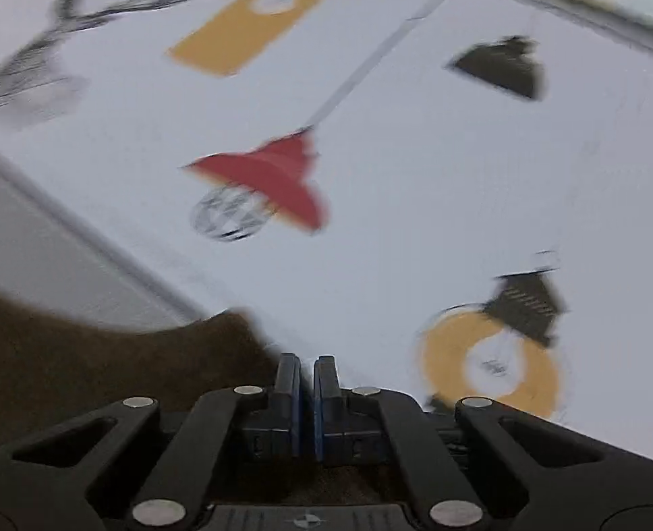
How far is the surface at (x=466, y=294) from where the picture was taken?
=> 0.213 m
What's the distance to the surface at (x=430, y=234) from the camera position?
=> 0.230 m
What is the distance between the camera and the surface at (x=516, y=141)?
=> 0.256 m
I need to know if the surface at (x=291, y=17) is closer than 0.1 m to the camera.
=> No
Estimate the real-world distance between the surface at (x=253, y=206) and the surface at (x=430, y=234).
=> 0.086 m
